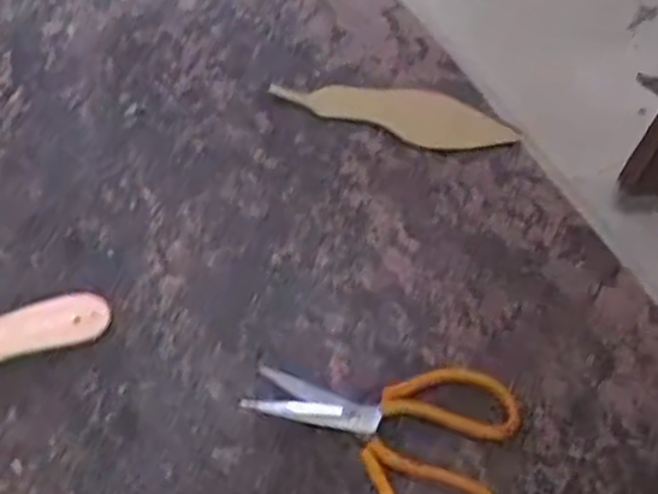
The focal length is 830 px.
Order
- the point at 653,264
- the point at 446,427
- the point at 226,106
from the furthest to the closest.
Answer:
1. the point at 226,106
2. the point at 653,264
3. the point at 446,427

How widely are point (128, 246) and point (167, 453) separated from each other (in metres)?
0.227

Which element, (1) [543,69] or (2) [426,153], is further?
(1) [543,69]

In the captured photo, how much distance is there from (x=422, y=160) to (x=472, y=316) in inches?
7.14

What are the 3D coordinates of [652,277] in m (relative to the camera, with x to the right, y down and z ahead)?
(0.288, 0.027, 0.729)

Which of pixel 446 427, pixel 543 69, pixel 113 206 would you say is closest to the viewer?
pixel 446 427

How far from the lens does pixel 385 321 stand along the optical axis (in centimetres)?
72.4

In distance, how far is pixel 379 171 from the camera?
81.3 centimetres

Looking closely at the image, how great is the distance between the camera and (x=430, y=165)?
0.819 m

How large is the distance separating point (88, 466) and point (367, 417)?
0.221 m

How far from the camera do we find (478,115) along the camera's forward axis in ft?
2.852

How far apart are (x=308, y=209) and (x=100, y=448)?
11.36 inches

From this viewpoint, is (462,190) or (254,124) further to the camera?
(254,124)

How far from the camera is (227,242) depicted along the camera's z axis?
0.786 meters

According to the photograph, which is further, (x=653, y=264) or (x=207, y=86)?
(x=207, y=86)

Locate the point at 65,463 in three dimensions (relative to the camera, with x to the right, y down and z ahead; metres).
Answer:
(-0.206, 0.168, 0.659)

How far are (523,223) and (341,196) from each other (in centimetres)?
17.9

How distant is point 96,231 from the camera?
0.803 m

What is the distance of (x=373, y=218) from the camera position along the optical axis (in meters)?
0.798

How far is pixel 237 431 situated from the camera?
25.94 inches

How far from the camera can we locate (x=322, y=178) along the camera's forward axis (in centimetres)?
82.4

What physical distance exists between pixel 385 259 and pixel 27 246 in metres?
0.343

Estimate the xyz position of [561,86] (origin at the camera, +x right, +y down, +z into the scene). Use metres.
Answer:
(0.348, -0.241, 1.220)
